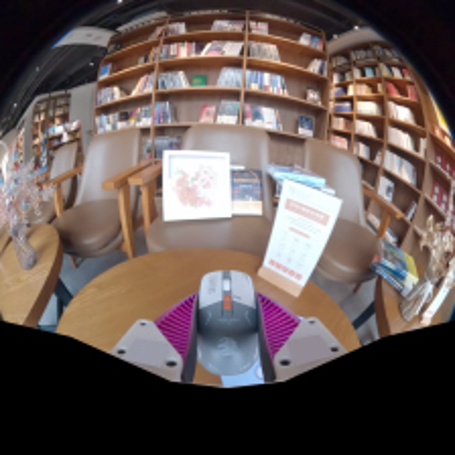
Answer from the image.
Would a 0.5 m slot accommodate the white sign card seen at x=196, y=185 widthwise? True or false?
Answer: true
